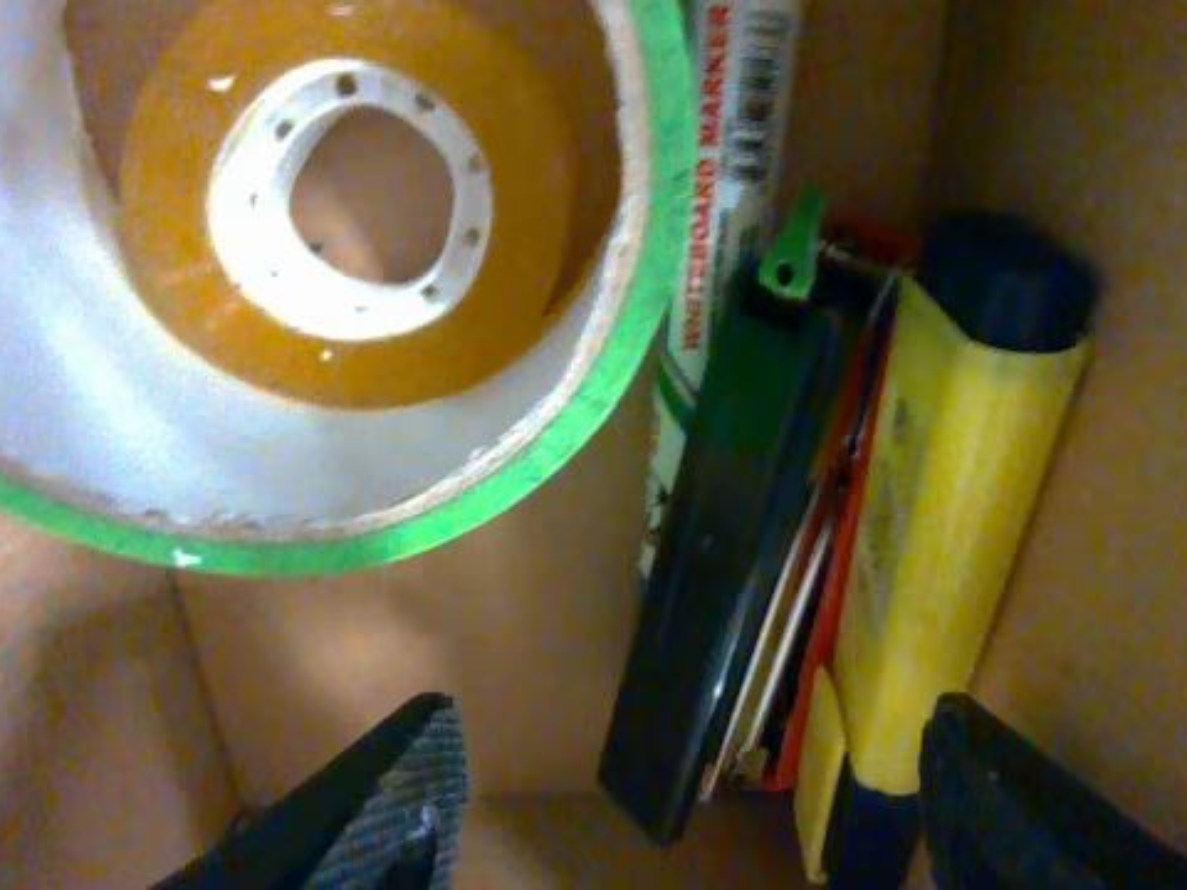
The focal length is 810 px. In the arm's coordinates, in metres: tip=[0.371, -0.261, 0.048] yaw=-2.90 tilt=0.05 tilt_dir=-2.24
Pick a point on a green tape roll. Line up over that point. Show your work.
Green tape roll: pixel (278, 322)
Spot straight below the gripper: (687, 581)
Error right in the picture ≈ -0.056 m
Error up in the picture ≈ 0.041 m
Picture right, in the arm's axes = (cos(yaw), sin(yaw)) = (cos(-2.90), sin(-2.90)) = (-0.971, -0.239)
Picture up, in the arm's axes = (-sin(yaw), cos(yaw)) = (0.239, -0.971)
Move = error right · picture right + error up · picture up = -0.056 · (-0.971, -0.239) + 0.041 · (0.239, -0.971) = (0.064, -0.026) m
New position = tip + move = (0.371, -0.261) + (0.064, -0.026) = (0.435, -0.287) m
Length of the move = √(0.064² + (-0.026)²) = 0.069 m
Lined up before moving (within 0.02 m)? 0.069 ≥ 0.02, so no
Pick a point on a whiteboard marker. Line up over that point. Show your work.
Whiteboard marker: pixel (745, 102)
Spot straight below the gripper: (687, 581)
Error right in the picture ≈ 0.008 m
Error up in the picture ≈ 0.068 m
Picture right, in the arm's axes = (cos(yaw), sin(yaw)) = (cos(-2.90), sin(-2.90)) = (-0.971, -0.239)
Picture up, in the arm's axes = (-sin(yaw), cos(yaw)) = (0.239, -0.971)
Move = error right · picture right + error up · picture up = 0.008 · (-0.971, -0.239) + 0.068 · (0.239, -0.971) = (0.008, -0.068) m
New position = tip + move = (0.371, -0.261) + (0.008, -0.068) = (0.379, -0.329) m
Length of the move = √(0.008² + (-0.068)²) = 0.068 m
Lined up before moving (within 0.02 m)? 0.068 ≥ 0.02, so no
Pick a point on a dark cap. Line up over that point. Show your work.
Dark cap: pixel (1007, 285)
Spot straight below the gripper: (687, 581)
Error right in the picture ≈ 0.031 m
Error up in the picture ≈ 0.052 m
Picture right, in the arm's axes = (cos(yaw), sin(yaw)) = (cos(-2.90), sin(-2.90)) = (-0.971, -0.239)
Picture up, in the arm's axes = (-sin(yaw), cos(yaw)) = (0.239, -0.971)
Move = error right · picture right + error up · picture up = 0.031 · (-0.971, -0.239) + 0.052 · (0.239, -0.971) = (-0.018, -0.058) m
New position = tip + move = (0.371, -0.261) + (-0.018, -0.058) = (0.353, -0.319) m
Length of the move = √((-0.018)² + (-0.058)²) = 0.061 m
Lined up before moving (within 0.02 m)? 0.061 ≥ 0.02, so no
